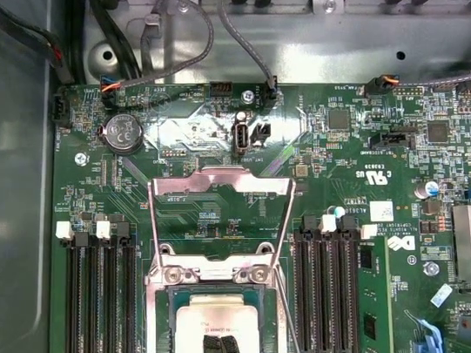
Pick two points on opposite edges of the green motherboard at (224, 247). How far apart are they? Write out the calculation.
Actual size ≈ 22.6 cm
Opposite edges: (52, 247), (460, 247)
Size in pixels = 460 - 52 = 408 px
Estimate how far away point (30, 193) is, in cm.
17.4
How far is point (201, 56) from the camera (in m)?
0.182
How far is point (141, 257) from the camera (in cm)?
19.0
